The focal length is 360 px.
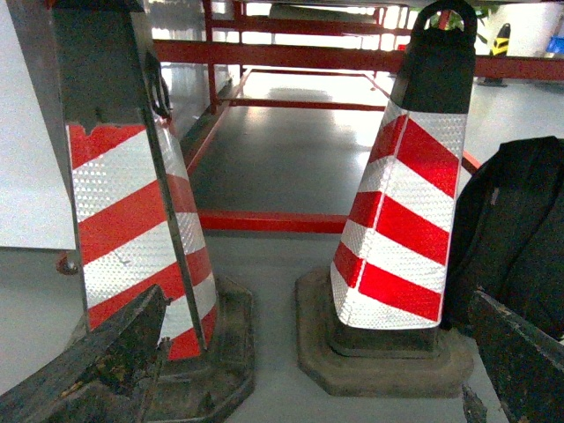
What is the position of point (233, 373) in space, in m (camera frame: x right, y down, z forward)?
(-0.105, 0.279, 0.648)

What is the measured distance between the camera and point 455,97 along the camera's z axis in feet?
1.690

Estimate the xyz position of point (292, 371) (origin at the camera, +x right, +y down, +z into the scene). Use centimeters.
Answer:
(0.3, 30.4, 71.6)

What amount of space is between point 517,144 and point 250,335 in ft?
2.150

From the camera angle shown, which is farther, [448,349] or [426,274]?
[448,349]

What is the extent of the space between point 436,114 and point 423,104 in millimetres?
26

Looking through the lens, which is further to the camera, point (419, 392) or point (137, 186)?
point (419, 392)

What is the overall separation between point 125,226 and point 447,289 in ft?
2.102

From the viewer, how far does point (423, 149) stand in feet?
1.787

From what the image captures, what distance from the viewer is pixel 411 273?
642mm

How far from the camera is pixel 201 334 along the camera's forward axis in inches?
23.94

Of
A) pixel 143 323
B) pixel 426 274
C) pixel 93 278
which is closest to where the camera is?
pixel 143 323

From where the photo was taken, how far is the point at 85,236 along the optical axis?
494 mm

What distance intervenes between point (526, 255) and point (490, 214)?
0.115 m

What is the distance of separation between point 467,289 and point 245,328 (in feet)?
1.542

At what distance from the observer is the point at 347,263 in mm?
691

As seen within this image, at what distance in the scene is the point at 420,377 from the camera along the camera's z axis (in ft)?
2.234

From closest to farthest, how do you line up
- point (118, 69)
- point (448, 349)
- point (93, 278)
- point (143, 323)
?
point (143, 323)
point (118, 69)
point (93, 278)
point (448, 349)

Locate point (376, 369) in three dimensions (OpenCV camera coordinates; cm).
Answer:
(16.9, 29.0, 69.1)

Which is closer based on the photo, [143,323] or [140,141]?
[143,323]

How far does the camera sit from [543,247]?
70.3cm

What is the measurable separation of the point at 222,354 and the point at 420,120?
1.779 ft

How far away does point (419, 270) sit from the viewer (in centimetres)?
63.9
